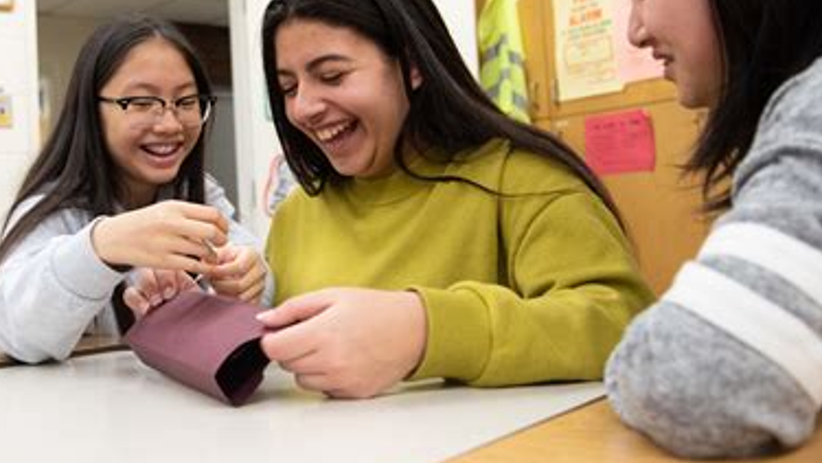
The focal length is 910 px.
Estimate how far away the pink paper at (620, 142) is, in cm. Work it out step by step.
Opposite edges: (584, 142), (655, 142)
Actual size ~ 25.0 cm
Size in the image = 655 - 584 = 71 px
Distance from the camera = focal length * actual size / size in the image = 910 * 25.0 / 71 = 320.4 cm
